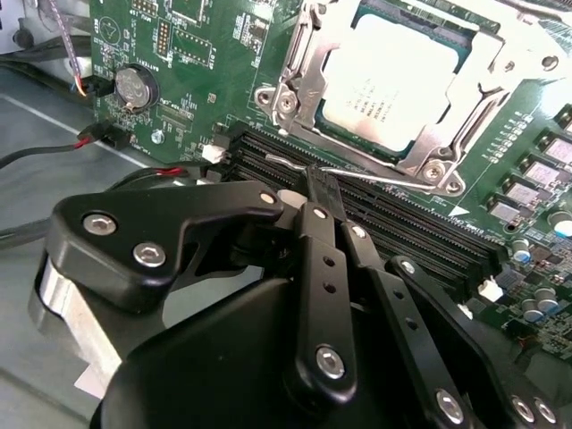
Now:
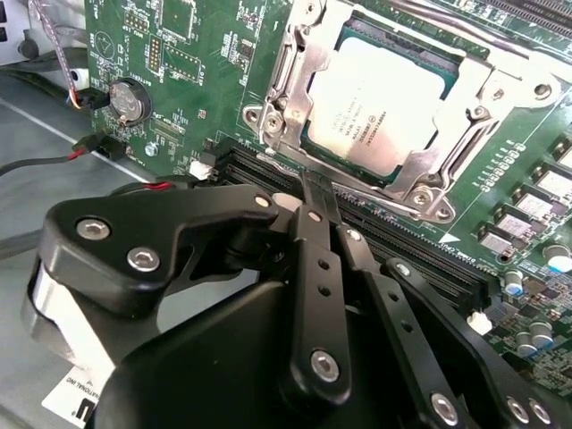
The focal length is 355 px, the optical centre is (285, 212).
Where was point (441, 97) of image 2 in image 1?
[455, 71]
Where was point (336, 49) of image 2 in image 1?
[352, 27]
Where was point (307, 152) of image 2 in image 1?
[320, 131]
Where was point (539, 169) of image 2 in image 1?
[545, 138]
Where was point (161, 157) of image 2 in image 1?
[168, 144]
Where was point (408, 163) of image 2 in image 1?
[421, 137]
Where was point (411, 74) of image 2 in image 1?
[426, 49]
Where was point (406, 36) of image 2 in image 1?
[420, 12]
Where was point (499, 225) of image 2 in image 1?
[508, 194]
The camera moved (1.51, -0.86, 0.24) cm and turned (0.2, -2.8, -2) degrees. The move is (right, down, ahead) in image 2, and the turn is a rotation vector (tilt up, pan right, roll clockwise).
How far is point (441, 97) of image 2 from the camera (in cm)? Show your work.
In image 1: (455, 71)
Lens distortion: small
With the camera's turn undone = (455, 71) rotated by (-0.2, 2.8, 2) degrees = (482, 75)
Shift in x = 482 − 441 = 41 px
Pixels from centre = 482 − 285 = 197 px
Depth = (focal length × move right − pixels from centre × move ahead) / shift = (355 × 1.51 − 197 × 0.24) / 41 = (536.05 − 47.28) / 41 = 488.77 / 41 = 11.9 cm
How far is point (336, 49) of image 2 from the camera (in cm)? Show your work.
In image 1: (352, 27)
Lens distortion: small
With the camera's turn undone = (352, 27) rotated by (-0.2, 2.8, 2) degrees = (376, 29)
Shift in x = 376 − 336 = 40 px
Pixels from centre = 376 − 285 = 91 px
Depth = (focal length × move right − pixels from centre × move ahead) / shift = (355 × 1.51 − 91 × 0.24) / 40 = (536.05 − 21.84) / 40 = 514.21 / 40 = 12.9 cm
